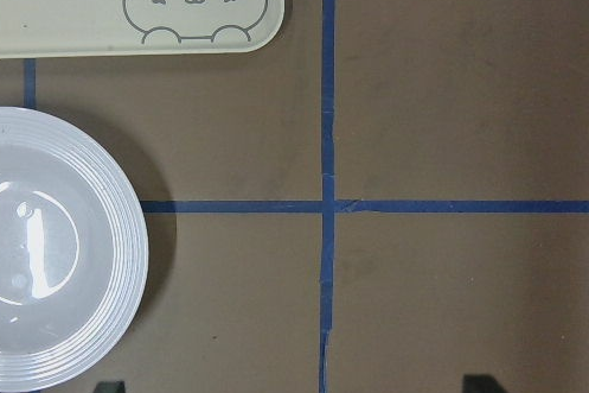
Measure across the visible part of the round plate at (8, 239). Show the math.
True span ≈ 22.3 cm
Edge pixels: (8, 108), (8, 391)
Span in the image = 391 − 108 = 283 px
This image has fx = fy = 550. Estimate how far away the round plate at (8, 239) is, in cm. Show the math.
Distance = focal length × true span ÷ span in the image = 550 × 22.3 ÷ 283 = 43.3 cm
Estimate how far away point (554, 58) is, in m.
0.437
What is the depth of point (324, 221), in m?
0.449
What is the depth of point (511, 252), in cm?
44.8
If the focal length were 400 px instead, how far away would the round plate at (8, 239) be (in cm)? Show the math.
Distance = focal length × true span ÷ span in the image = 400 × 22.3 ÷ 283 = 31.5 cm
